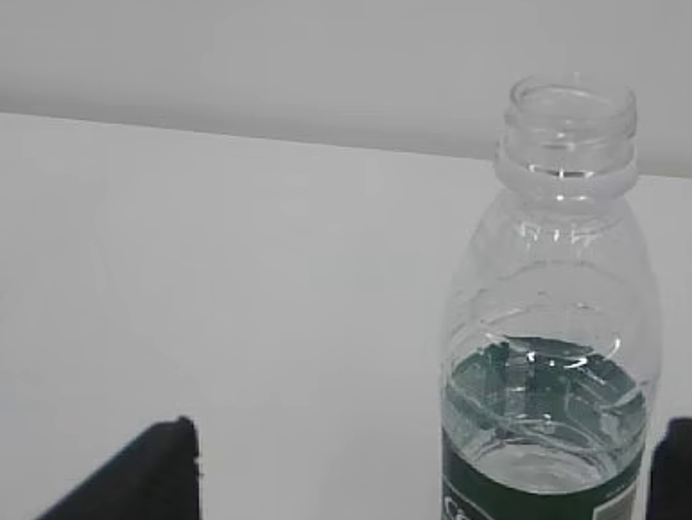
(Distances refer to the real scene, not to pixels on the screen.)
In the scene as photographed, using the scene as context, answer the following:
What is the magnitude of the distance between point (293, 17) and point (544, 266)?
1.214 feet

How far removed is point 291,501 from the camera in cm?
32.2

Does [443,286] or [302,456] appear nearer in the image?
[302,456]

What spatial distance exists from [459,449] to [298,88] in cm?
37.3

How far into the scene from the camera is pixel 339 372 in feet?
1.244

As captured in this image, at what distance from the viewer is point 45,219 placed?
0.503 m

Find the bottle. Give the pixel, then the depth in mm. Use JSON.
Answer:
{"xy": [551, 409], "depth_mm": 210}

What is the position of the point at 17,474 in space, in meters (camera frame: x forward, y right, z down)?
(0.345, -0.123, 0.081)

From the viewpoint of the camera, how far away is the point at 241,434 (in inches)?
13.87

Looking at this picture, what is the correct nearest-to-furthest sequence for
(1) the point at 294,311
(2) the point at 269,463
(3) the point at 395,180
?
(2) the point at 269,463, (1) the point at 294,311, (3) the point at 395,180

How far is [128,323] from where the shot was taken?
41.9 centimetres

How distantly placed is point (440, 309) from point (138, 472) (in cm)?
31.6

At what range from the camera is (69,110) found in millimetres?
626

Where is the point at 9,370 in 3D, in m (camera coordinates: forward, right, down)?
(0.398, -0.144, 0.048)

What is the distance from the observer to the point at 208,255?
1.519 ft

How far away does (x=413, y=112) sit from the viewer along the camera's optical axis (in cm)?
54.6

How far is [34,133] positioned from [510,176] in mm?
472
